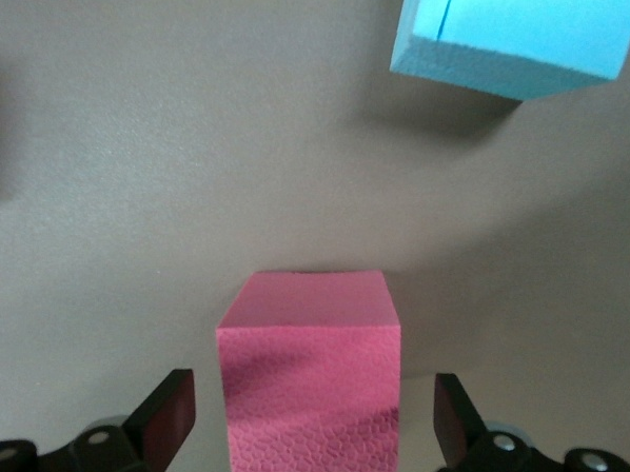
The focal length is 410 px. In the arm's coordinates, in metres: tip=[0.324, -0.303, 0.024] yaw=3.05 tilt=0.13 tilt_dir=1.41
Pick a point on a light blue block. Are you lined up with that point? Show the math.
Light blue block: at (522, 36)
Spot straight below the gripper: (314, 393)
Error right in the picture ≈ 0.062 m
Error up in the picture ≈ 0.125 m
Picture right, in the arm's axes = (cos(yaw), sin(yaw)) = (cos(3.05), sin(3.05)) = (-0.996, 0.091)
Picture up, in the arm's axes = (-sin(yaw), cos(yaw)) = (-0.091, -0.996)
Move = error right * picture right + error up * picture up = 0.062 * (-0.996, 0.091) + 0.125 * (-0.091, -0.996) = (-0.073, -0.119) m
Goal = tip + move = (0.324, -0.303) + (-0.073, -0.119) = (0.251, -0.422) m
Distance to move = sqrt((-0.073)^2 + (-0.119)^2) = 0.140 m
Lined up (within 0.02 m)? 0.140 >= 0.02, so no
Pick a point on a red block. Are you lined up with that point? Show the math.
Red block: at (310, 372)
Spot straight below the gripper: (314, 393)
Error right in the picture ≈ 0.001 m
Error up in the picture ≈ 0.024 m
Picture right, in the arm's axes = (cos(yaw), sin(yaw)) = (cos(3.05), sin(3.05)) = (-0.996, 0.091)
Picture up, in the arm's axes = (-sin(yaw), cos(yaw)) = (-0.091, -0.996)
Move = error right * picture right + error up * picture up = 0.001 * (-0.996, 0.091) + 0.024 * (-0.091, -0.996) = (-0.003, -0.024) m
Goal = tip + move = (0.324, -0.303) + (-0.003, -0.024) = (0.321, -0.327) m
Distance to move = sqrt((-0.003)^2 + (-0.024)^2) = 0.024 m
Lined up (within 0.02 m)? 0.024 >= 0.02, so no
